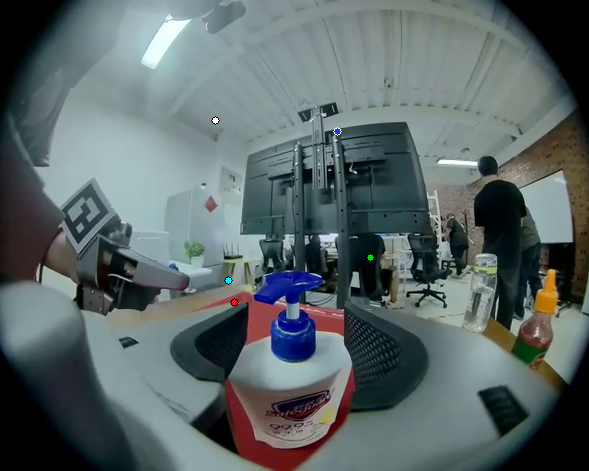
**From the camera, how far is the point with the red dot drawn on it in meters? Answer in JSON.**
{"value_m": 0.44}

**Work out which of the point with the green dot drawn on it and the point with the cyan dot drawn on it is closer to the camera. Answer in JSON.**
{"value": "point with the green dot drawn on it"}

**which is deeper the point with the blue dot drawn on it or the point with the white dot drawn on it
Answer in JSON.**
{"value": "point with the white dot drawn on it"}

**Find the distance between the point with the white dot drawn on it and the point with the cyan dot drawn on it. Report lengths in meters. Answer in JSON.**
{"value_m": 2.66}

